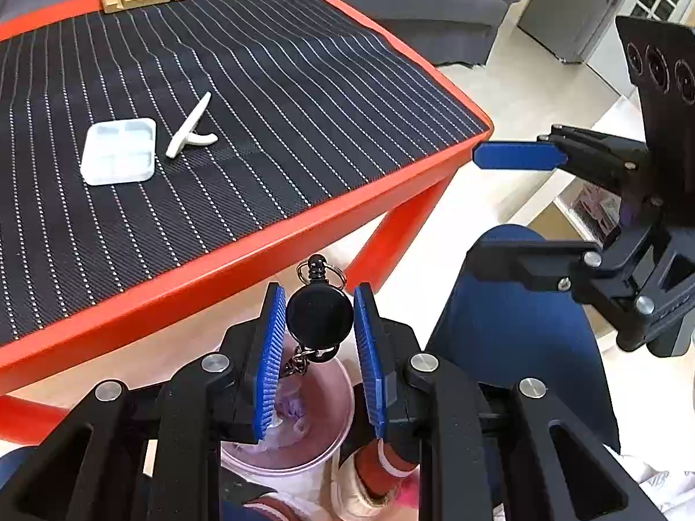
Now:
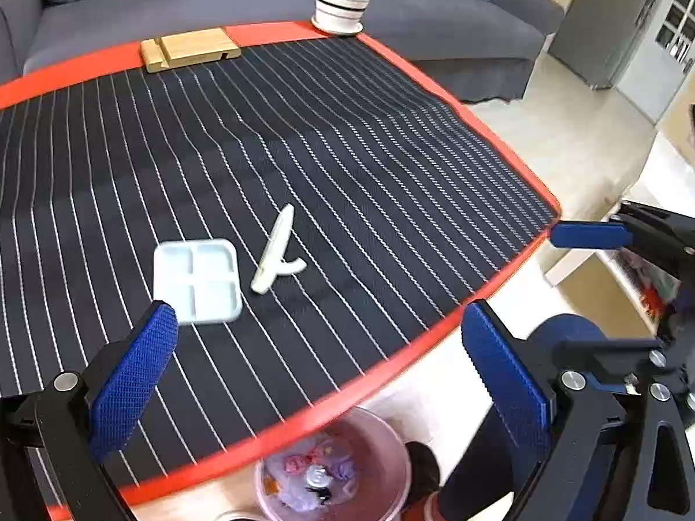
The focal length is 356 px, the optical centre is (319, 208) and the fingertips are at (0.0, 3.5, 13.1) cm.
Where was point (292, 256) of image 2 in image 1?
[204, 131]
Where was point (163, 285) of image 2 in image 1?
[90, 153]
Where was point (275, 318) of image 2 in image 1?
[184, 180]
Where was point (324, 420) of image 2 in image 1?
[220, 269]
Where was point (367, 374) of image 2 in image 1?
[265, 229]
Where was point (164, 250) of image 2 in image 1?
[96, 129]
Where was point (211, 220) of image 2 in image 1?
[141, 109]
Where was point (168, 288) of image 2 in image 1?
[94, 156]
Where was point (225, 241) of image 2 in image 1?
[148, 119]
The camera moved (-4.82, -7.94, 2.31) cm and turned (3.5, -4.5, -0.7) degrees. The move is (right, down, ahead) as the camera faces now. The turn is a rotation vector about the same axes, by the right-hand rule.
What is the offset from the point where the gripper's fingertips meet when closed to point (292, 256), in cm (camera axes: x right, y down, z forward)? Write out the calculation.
Same point in image 1: (204, 131)
Lens distortion: small
Without the rotation = (204, 131) rotated by (-3.5, 4.5, 0.7) degrees = (236, 154)
Shift in y = 154 - 256 = -102 px
Pixels from centre = 154 - 208 = -54 px
Depth = (focal length × move down - pixels from centre × move ahead) / shift = (356 × (-7.94) - (-54) × 2.31) / (-102) = (-2826.64 - (-124.74)) / (-102) = -2701.9 / (-102) = 26.5 cm
Right of the camera = (x - centre x) × depth / focal length = (292 - 319) × 26.5 / 356 = -2.0 cm
Down from the camera = (y - centre y) × depth / focal length = (256 - 208) × 26.5 / 356 = 3.6 cm
From the fingertips = (right, down, depth) - fingertips = (-2.0, 3.6, 26.5) - (0.0, 3.5, 13.1) = (-2.0, 0.1, 13.4) cm
Between the fingers? no
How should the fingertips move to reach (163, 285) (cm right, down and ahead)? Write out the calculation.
Same point in image 1: (90, 153)
Lens distortion: too large to triangulate
Depth by eye ≈ 21.6 cm
Right of the camera ≈ -10.3 cm
Down from the camera ≈ 5.1 cm
From the fingertips = (right, down, depth) - fingertips = (-10.3, 5.1, 21.6) - (0.0, 3.5, 13.1) = (-10.3, 1.6, 8.5) cm
Between the fingers? no
